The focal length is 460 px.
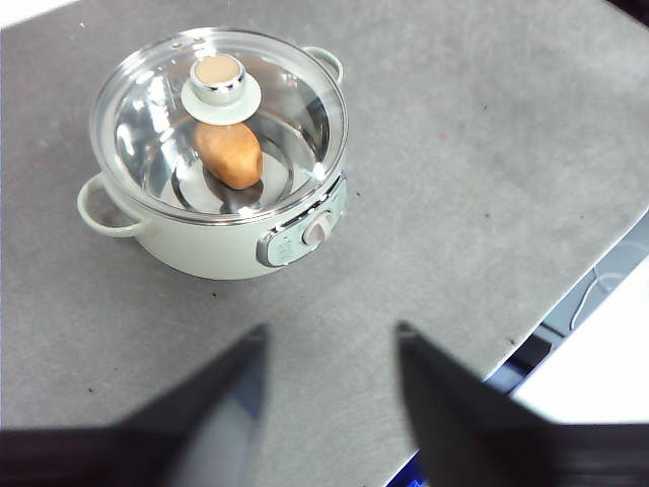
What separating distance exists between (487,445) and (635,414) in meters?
0.523

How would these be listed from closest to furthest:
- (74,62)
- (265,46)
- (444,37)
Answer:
(265,46)
(74,62)
(444,37)

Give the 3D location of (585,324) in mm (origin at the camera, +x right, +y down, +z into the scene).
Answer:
(291, 92, 531)

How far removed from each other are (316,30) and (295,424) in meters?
0.569

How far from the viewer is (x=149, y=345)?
47.3 centimetres

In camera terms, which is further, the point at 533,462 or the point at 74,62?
the point at 74,62

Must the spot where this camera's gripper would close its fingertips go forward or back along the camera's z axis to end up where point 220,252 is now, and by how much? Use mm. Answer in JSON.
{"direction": "forward", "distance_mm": 292}

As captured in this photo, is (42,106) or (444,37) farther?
(444,37)

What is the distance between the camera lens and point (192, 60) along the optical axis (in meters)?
0.470

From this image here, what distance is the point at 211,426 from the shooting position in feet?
0.288

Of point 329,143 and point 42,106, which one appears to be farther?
point 42,106

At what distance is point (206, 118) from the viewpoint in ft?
1.292

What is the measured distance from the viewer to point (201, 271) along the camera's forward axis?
466 millimetres

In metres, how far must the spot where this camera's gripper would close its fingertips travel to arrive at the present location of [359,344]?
0.369

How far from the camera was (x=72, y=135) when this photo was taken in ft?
1.939

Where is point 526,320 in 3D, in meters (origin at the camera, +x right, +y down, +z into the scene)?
(0.220, 0.086, 0.522)

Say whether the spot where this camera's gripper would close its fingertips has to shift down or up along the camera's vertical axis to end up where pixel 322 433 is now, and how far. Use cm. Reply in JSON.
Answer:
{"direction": "down", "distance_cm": 15.7}

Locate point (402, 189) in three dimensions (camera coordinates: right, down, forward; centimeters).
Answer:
(9.0, -7.1, 59.2)

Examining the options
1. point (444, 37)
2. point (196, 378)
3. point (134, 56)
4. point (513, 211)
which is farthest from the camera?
point (444, 37)

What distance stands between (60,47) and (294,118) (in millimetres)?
410

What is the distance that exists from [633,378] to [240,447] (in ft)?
1.759

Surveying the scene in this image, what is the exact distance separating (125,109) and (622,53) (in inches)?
30.09

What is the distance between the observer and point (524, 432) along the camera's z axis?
0.064 m

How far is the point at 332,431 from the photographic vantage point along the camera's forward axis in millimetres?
450

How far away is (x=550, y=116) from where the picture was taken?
67.5 centimetres

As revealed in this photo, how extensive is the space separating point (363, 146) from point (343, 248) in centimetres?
15.7

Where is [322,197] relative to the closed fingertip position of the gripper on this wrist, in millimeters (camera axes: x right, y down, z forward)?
(-9, -71, 298)
